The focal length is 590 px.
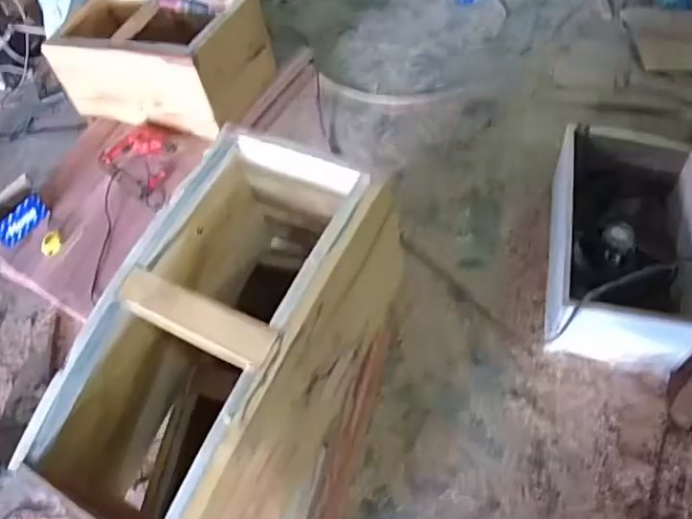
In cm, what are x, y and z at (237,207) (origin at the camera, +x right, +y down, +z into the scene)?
(-21.8, -10.5, 115.7)

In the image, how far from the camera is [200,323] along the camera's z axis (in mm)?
863

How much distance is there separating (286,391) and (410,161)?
3.773ft

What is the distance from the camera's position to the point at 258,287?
1.488 metres

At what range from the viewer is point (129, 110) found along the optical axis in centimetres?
184.7

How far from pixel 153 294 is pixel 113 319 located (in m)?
0.088

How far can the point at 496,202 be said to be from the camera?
1722mm

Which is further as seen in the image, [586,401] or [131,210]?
[131,210]

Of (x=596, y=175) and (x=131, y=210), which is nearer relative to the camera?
(x=596, y=175)

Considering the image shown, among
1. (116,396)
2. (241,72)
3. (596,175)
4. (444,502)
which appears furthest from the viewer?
(241,72)

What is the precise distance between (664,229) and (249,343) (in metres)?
1.461

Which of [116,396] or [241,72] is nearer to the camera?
[116,396]

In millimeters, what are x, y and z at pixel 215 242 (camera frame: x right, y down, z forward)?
(-253, -36, 1121)

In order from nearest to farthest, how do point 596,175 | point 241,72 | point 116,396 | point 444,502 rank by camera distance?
point 116,396
point 444,502
point 596,175
point 241,72

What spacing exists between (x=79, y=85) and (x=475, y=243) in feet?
4.752

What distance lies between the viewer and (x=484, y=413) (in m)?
1.390

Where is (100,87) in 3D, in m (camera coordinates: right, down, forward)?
(-0.848, -0.596, 1.822)

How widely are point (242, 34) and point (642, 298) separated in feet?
4.785

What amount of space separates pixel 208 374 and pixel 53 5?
1.494 meters

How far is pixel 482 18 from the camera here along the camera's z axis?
2135mm

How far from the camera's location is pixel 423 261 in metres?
1.638

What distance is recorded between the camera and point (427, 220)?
1.708 metres

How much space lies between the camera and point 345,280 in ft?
3.018
